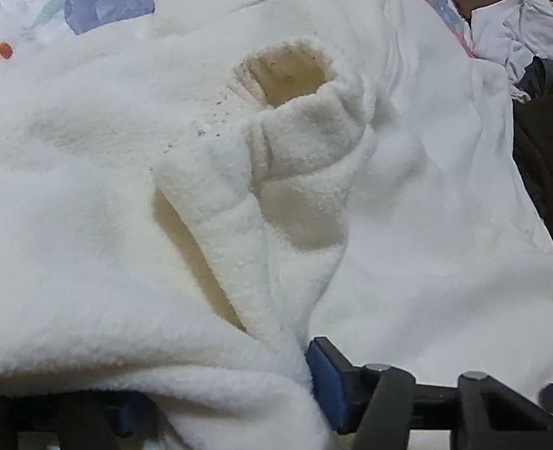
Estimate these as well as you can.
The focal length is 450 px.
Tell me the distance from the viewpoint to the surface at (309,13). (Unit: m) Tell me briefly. In this image, the depth of the surface at (309,13) is roughly 0.24 metres.
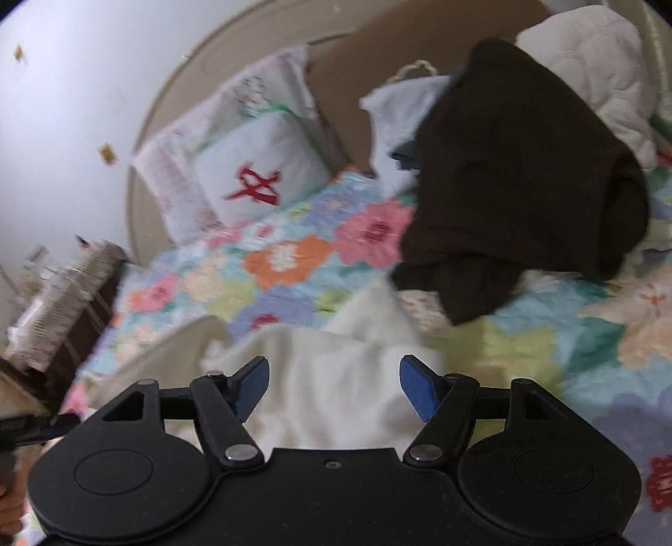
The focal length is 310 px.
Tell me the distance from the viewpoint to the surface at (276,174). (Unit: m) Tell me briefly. In this image, the depth of the surface at (276,174) is roughly 0.69 metres.
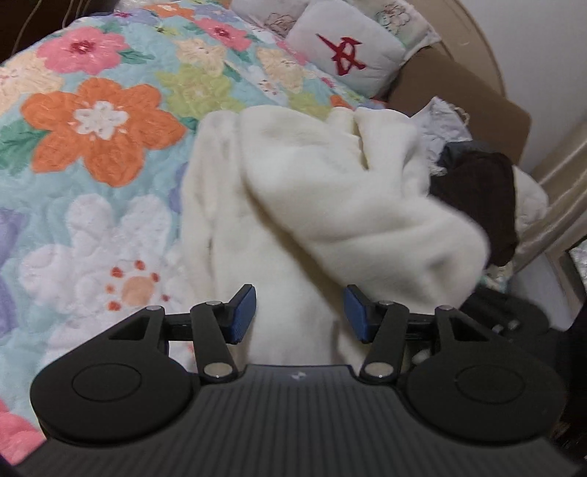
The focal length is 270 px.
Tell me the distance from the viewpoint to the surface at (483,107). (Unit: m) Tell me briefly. In this image, the depth of the surface at (483,107) is roughly 0.75 metres.
